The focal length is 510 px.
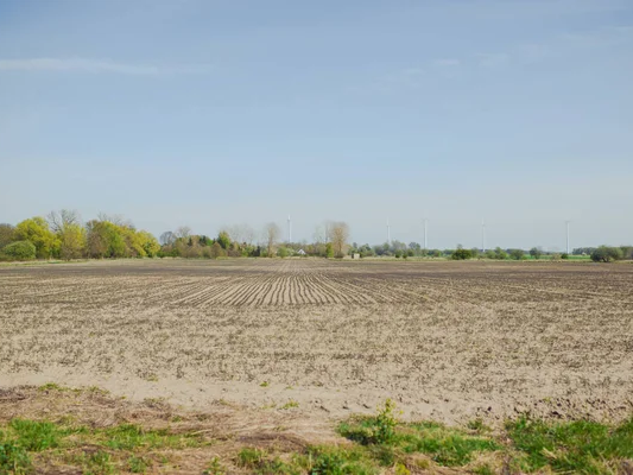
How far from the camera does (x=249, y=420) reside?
7896mm

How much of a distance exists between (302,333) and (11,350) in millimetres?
8384

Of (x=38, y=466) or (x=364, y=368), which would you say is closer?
(x=38, y=466)

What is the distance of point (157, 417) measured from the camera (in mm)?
8139

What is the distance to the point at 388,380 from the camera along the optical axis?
34.9ft

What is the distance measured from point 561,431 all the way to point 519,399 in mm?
1906

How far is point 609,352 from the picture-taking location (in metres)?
13.4

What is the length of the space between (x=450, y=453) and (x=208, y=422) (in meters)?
3.63

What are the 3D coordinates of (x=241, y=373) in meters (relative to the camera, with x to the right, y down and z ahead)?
(-1.65, 3.00, 11.34)

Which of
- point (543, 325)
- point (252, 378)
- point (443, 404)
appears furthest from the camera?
point (543, 325)

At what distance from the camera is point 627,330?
56.0ft

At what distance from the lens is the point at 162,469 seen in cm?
607

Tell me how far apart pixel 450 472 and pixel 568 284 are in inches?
1513

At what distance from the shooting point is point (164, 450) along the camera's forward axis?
21.6 ft

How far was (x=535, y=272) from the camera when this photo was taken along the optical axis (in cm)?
6288

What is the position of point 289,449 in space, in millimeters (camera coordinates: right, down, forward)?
(-354, 2754, 6685)

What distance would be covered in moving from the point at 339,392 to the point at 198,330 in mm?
9108

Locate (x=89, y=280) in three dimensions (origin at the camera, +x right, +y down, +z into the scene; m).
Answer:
(-20.68, 3.97, 47.06)

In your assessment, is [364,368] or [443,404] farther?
[364,368]

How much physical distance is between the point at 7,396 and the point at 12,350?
18.2 ft

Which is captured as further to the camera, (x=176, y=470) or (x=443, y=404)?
(x=443, y=404)

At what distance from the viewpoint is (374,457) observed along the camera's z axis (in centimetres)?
641

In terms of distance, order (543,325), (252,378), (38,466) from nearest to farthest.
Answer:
(38,466)
(252,378)
(543,325)
